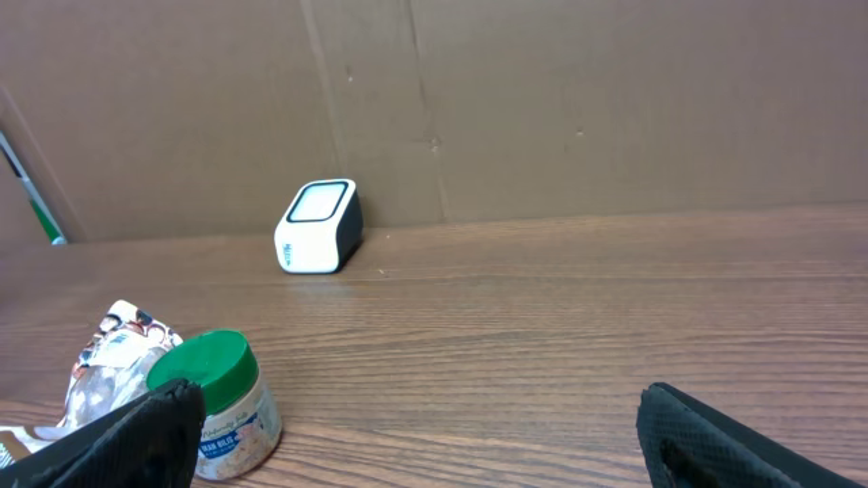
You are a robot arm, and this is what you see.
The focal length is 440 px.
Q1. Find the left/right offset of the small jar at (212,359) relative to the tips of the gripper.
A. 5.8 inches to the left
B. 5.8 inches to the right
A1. A

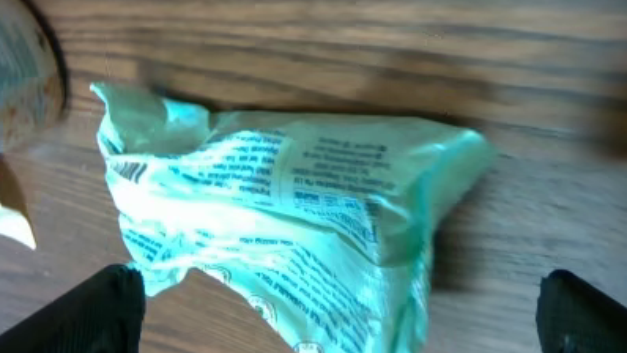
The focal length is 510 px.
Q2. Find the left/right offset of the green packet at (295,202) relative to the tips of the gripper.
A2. 0.5 inches to the left

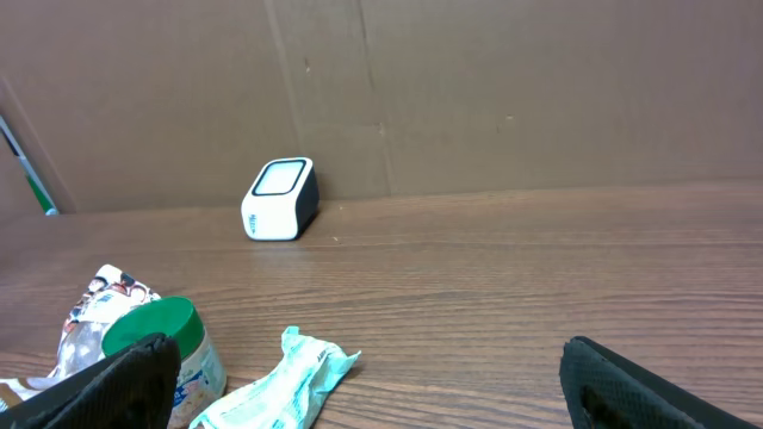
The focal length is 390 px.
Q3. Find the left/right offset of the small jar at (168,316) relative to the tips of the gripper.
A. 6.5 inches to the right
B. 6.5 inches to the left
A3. B

